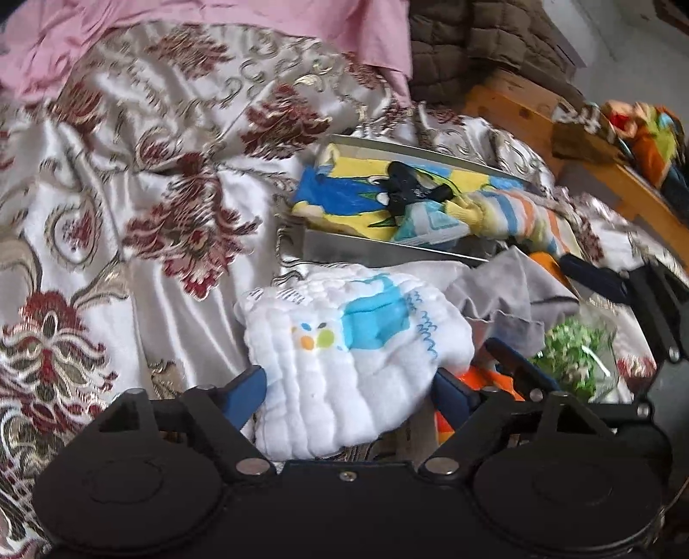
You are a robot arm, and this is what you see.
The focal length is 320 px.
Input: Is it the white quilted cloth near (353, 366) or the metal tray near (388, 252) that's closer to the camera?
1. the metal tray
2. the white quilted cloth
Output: 2
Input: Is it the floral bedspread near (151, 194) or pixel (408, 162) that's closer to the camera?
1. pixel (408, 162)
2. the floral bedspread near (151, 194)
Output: 2
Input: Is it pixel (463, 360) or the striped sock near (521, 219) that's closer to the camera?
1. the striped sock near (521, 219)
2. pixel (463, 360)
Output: 2
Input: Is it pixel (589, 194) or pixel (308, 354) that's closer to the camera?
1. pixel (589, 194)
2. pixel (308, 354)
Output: 2
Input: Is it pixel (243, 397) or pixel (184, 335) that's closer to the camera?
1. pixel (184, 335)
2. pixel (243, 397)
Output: 2
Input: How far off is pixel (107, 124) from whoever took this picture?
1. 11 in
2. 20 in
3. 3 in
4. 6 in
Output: 1
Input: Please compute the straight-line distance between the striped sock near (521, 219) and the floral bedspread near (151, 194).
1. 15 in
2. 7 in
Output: 1
